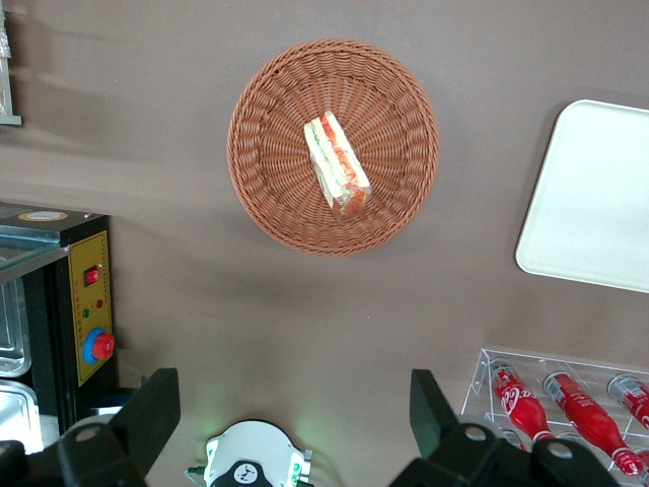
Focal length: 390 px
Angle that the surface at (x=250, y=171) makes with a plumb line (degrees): 30
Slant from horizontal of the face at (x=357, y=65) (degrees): 55
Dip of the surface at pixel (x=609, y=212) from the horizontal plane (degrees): 0
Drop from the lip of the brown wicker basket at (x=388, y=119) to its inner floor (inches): 1.8
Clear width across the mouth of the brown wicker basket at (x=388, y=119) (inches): 10.9
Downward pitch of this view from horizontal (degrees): 74
